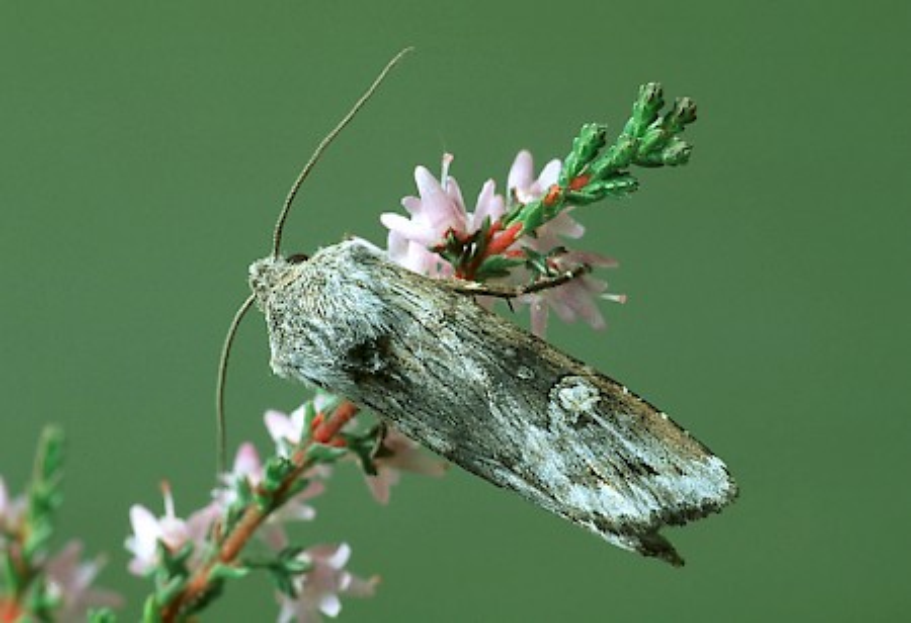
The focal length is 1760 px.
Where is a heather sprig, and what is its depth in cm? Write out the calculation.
Position in the image: (539, 213)
Edges: (413, 270), (693, 120)
Span in the image = √((693 − 413)² + (270 − 120)²) = 318 px
True span ≈ 1.5 cm
Depth = focal length × true span ÷ span in the image = 1760 × 1.5 ÷ 318 = 8.3 cm
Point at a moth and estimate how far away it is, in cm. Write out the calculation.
Position in the image: (486, 393)
Edges: (256, 263), (705, 514)
Span in the image = √((705 − 256)² + (514 − 263)²) = 514 px
True span ≈ 2.5 cm
Depth = focal length × true span ÷ span in the image = 1760 × 2.5 ÷ 514 = 8.6 cm
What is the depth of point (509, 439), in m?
0.09
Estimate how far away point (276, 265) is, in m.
0.09
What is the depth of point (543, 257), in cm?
8.1
